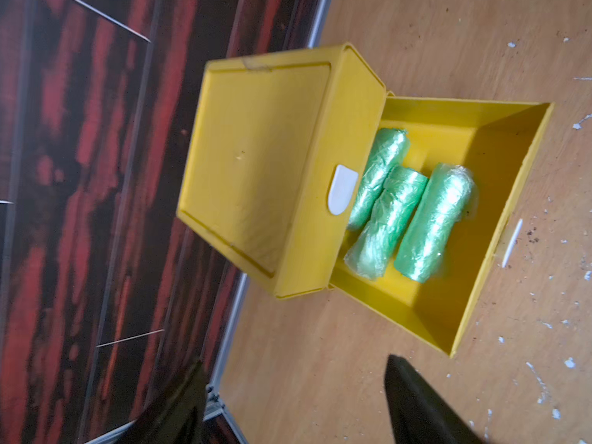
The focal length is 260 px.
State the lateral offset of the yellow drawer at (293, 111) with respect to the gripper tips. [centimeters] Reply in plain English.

My estimate is 0.2 cm right.

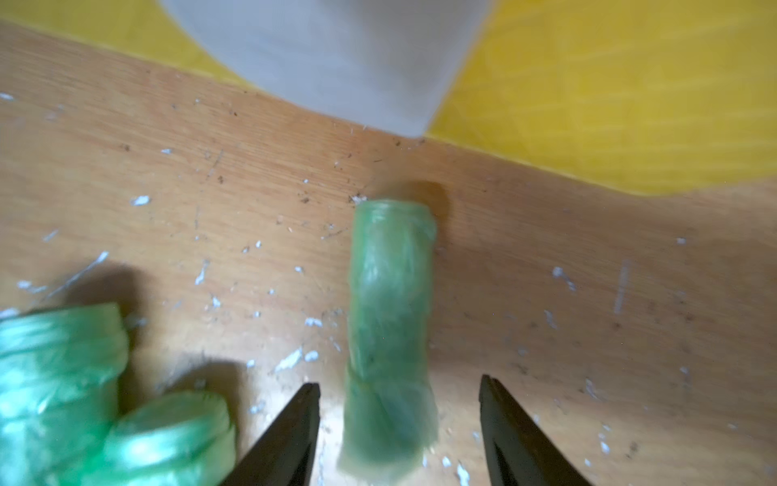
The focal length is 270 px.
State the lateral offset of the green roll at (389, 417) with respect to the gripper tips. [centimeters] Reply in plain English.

My estimate is 0.2 cm left.

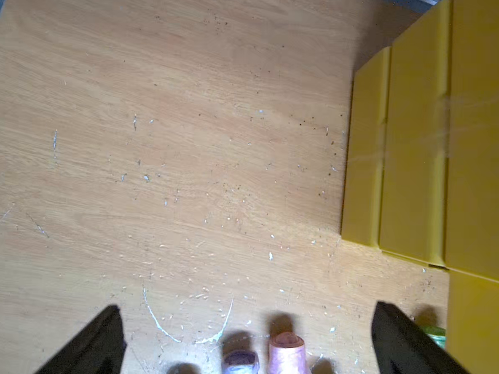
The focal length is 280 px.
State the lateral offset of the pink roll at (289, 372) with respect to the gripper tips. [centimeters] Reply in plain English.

My estimate is 4.5 cm right.

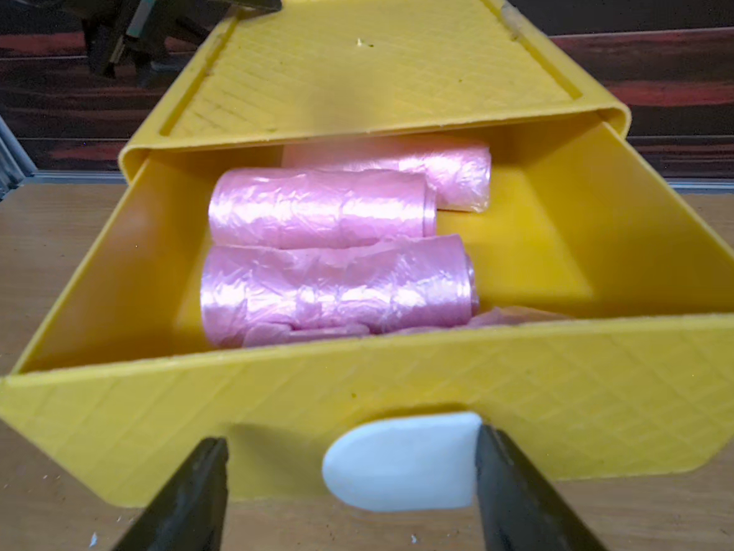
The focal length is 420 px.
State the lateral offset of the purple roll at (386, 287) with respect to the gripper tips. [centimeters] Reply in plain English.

My estimate is 1.3 cm right.

